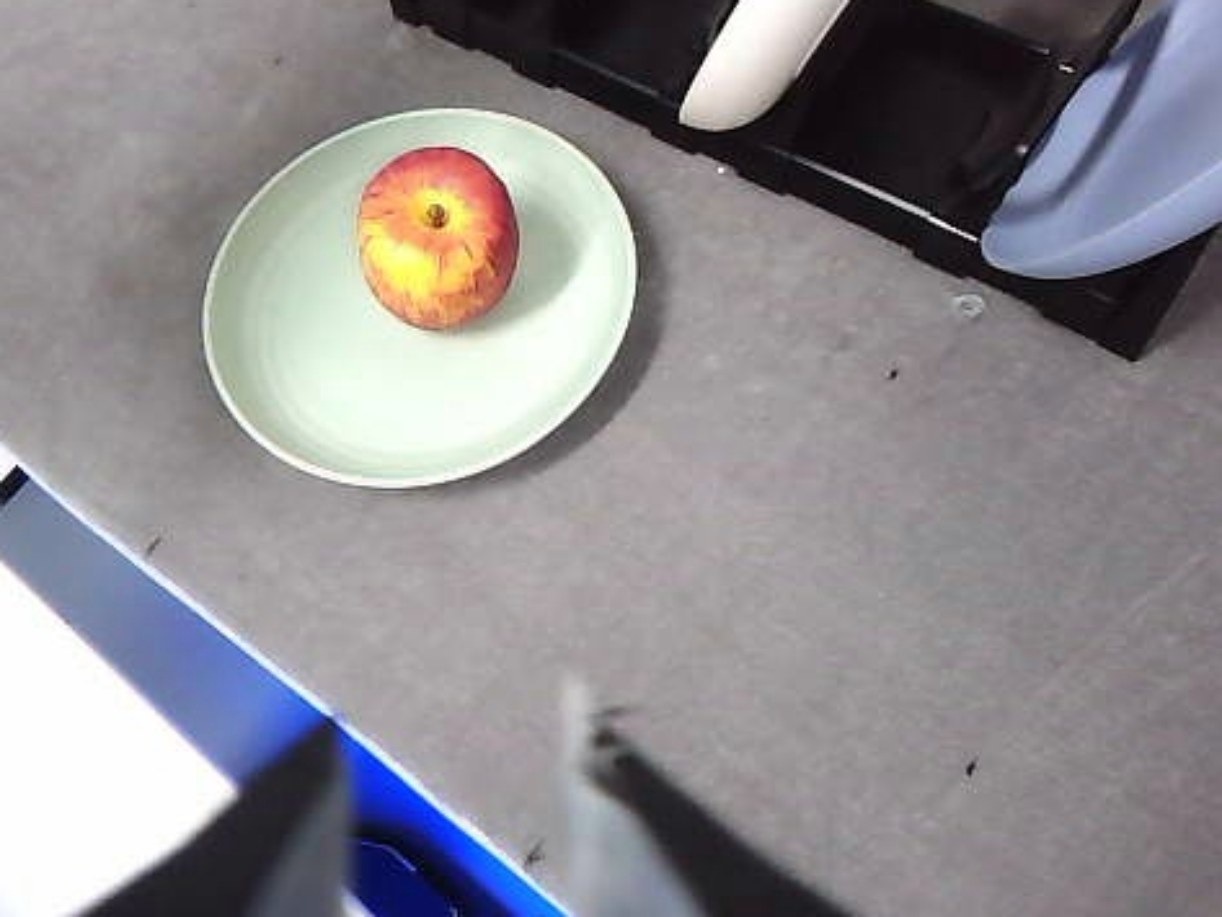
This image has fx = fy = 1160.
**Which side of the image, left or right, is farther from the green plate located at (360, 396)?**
right

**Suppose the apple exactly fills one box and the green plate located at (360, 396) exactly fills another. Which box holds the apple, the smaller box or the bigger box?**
the smaller box

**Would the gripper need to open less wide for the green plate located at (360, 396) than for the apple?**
no

